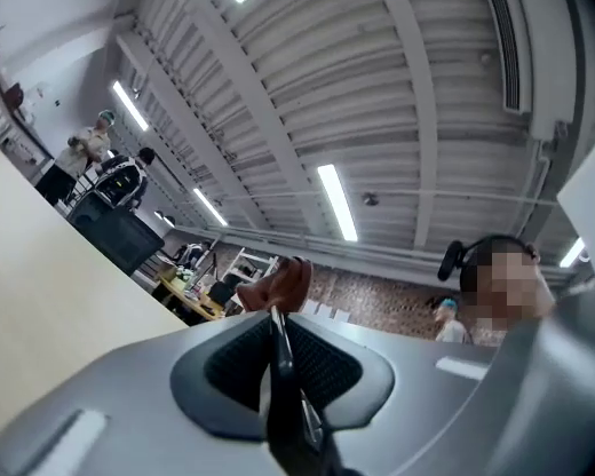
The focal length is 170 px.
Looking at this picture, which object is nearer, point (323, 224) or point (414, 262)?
point (414, 262)

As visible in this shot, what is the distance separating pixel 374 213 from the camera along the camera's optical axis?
8.980 ft

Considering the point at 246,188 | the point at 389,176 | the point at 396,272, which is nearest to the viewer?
the point at 389,176

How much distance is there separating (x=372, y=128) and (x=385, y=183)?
78.6 cm

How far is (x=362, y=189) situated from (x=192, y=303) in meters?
2.540

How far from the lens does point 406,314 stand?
2.369 metres

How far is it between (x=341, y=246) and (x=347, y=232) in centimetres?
74.6

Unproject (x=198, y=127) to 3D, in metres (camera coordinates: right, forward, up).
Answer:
(-1.798, 2.516, 2.065)

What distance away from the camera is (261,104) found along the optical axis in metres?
1.820

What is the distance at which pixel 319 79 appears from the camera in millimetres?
1487

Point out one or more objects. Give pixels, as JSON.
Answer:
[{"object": "white ribbed ceiling", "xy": [391, 78]}]

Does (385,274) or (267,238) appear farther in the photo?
(267,238)

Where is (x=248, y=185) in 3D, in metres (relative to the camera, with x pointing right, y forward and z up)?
(-1.047, 3.535, 1.138)

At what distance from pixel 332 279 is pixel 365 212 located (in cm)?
134.8

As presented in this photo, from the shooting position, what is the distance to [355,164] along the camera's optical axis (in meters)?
2.218

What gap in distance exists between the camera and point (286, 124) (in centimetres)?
210.0

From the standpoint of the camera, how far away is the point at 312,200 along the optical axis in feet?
9.874

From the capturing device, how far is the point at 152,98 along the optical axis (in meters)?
2.227
